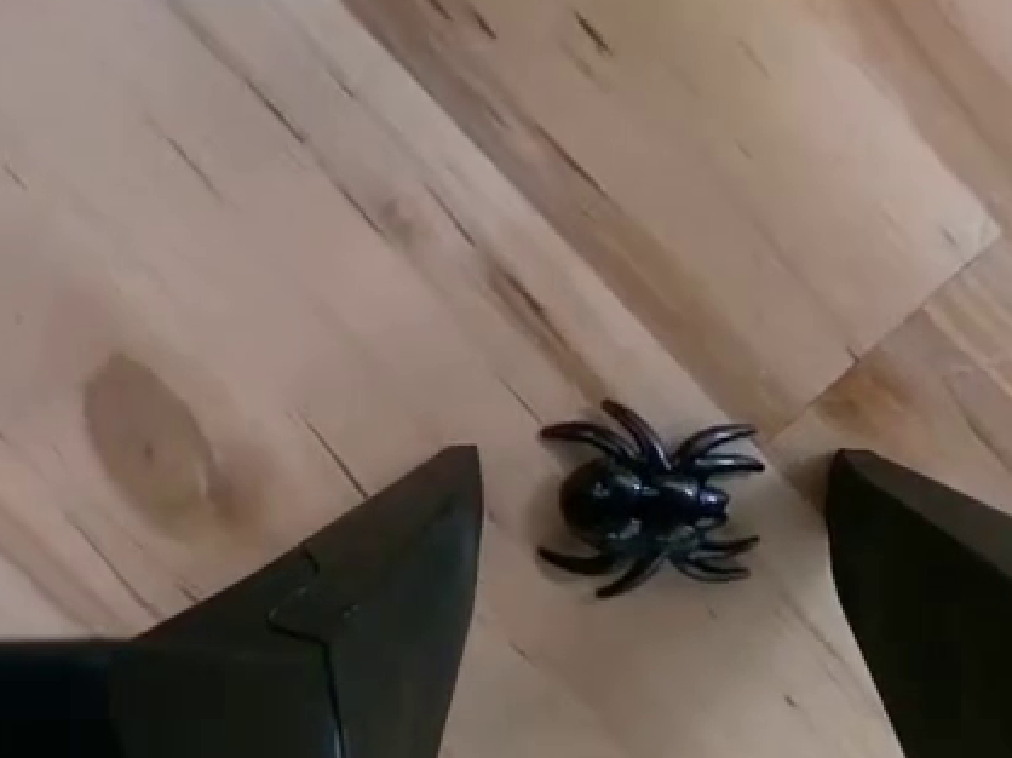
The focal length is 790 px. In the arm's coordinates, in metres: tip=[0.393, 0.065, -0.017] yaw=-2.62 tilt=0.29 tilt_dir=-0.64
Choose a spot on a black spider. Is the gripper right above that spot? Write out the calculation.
Black spider: pixel (645, 500)
Where the gripper would land: (664, 473)
Error right in the picture ≈ -0.003 m
Error up in the picture ≈ -0.001 m
Picture right, in the arm's axes = (cos(yaw), sin(yaw)) = (cos(-2.62), sin(-2.62)) = (-0.867, -0.498)
Picture up, in the arm's axes = (-sin(yaw), cos(yaw)) = (0.498, -0.867)
Move = error right × picture right + error up × picture up = -0.003 × (-0.867, -0.498) + (-0.001) × (0.498, -0.867) = (0.002, 0.002) m
New position = tip + move = (0.393, 0.065) + (0.002, 0.002) = (0.395, 0.067) m
Distance to move = √(0.002² + 0.002²) = 0.003 m
Lined up (within 0.02 m)? 0.003 < 0.02, so yes
